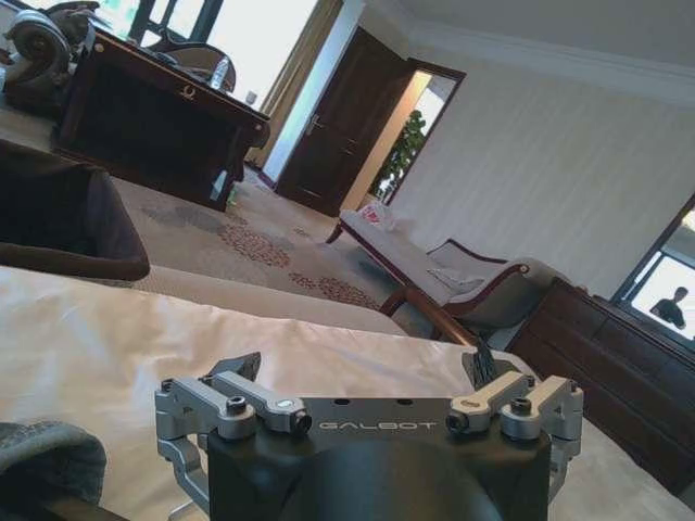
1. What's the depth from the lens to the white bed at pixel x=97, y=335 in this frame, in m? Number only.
0.52
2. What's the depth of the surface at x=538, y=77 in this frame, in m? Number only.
3.59
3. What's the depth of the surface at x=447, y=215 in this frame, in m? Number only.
4.00
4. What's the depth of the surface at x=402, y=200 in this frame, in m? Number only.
4.44
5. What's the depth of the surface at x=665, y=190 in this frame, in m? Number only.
2.79
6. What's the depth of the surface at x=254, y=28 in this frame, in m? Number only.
4.47
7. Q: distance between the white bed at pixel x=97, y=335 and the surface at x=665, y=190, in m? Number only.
3.39
